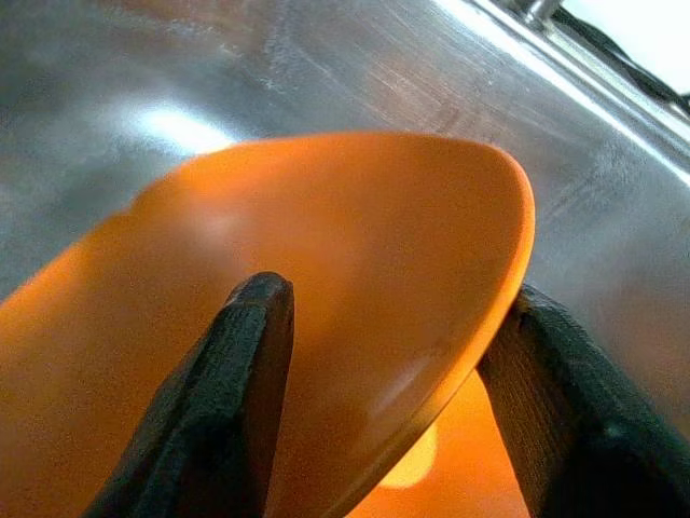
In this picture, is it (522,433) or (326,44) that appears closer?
(522,433)

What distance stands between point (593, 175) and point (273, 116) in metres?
0.22

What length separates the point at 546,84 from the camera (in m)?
0.27

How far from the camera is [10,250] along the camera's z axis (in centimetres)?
22.2

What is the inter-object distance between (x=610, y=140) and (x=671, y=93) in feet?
0.39

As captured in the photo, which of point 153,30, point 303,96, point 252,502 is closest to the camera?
point 252,502

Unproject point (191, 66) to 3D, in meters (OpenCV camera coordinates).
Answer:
(-0.097, -0.118, 0.273)

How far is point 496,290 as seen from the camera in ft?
0.26

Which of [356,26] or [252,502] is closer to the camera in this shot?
[252,502]

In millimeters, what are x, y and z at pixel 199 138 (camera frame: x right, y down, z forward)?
(-100, -79, 299)

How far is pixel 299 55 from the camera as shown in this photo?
0.27m

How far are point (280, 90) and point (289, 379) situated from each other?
24.0 cm

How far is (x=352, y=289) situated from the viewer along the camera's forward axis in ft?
0.36

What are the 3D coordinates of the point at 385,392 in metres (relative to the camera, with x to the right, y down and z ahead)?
(0.008, 0.026, 0.080)

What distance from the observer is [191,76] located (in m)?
0.28

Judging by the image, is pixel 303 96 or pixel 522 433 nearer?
pixel 522 433

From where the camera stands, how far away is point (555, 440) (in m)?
0.07

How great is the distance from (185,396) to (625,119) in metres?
0.32

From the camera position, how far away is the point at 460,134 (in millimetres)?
293

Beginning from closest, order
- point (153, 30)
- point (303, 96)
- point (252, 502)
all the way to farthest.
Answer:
1. point (252, 502)
2. point (153, 30)
3. point (303, 96)

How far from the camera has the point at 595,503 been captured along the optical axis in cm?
6.1

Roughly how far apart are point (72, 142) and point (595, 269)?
36.3cm

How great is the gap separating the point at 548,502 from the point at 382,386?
0.03 meters
